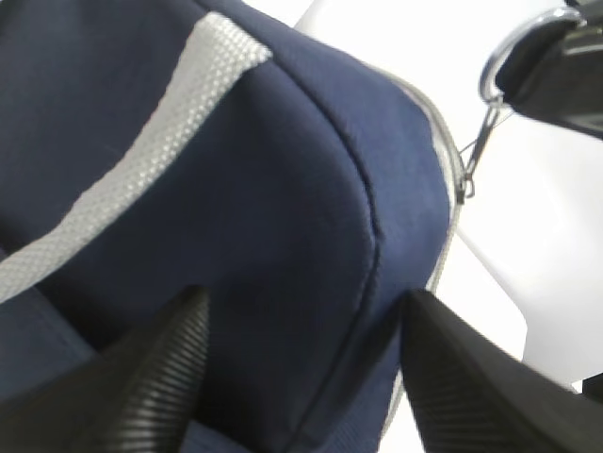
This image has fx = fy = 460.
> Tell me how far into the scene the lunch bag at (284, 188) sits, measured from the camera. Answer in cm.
11.0 centimeters.
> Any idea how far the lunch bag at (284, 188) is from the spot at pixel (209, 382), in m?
0.056 meters.
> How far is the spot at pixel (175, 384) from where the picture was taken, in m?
0.091 meters.
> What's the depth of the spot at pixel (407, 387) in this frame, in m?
0.113 meters.
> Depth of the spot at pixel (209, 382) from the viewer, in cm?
12.3 centimeters.
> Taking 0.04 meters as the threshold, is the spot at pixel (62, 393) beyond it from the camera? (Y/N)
Y.
